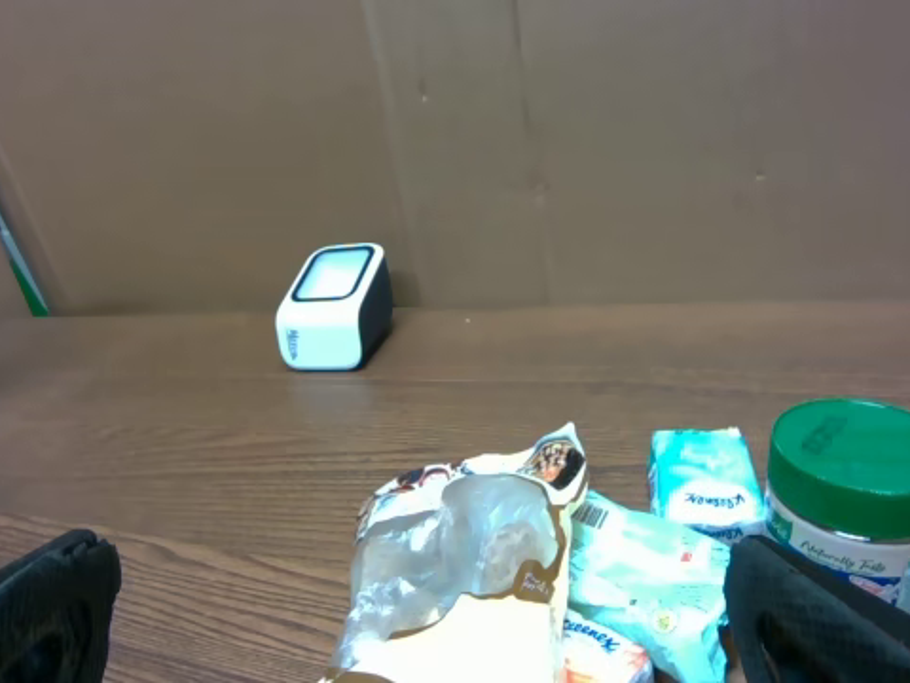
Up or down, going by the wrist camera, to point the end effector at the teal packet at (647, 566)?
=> Down.
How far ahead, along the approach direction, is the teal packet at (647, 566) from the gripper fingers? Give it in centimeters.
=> 14.8 cm.
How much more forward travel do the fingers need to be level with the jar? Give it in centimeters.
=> 12.9 cm.
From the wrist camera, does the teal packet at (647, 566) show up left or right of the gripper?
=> Right.
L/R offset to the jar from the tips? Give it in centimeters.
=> Right by 17.1 cm.
